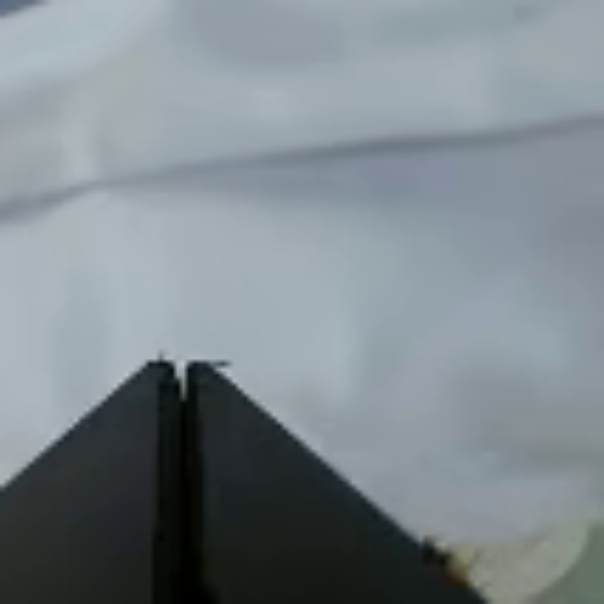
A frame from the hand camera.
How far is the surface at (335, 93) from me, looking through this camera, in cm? ~29.6 centimetres.
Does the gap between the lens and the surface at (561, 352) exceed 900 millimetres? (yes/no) No.
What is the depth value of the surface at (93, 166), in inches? ~10.3 inches.
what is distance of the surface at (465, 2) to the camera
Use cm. ~31.3 centimetres.
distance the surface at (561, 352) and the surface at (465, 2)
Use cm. ~9.7 centimetres.
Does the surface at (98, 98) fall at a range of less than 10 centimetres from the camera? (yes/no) No.
